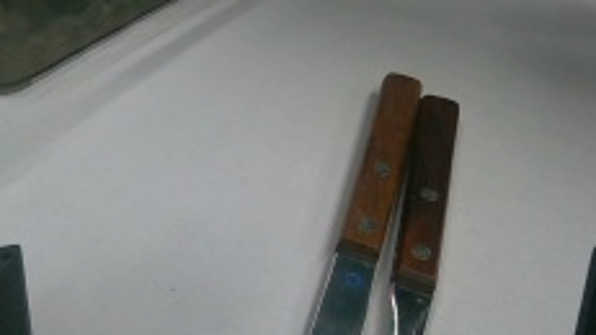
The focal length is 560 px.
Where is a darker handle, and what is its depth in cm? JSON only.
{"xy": [377, 186], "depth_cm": 18.7}
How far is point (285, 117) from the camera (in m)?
0.223
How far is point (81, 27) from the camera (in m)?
0.223
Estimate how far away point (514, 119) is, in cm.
24.2
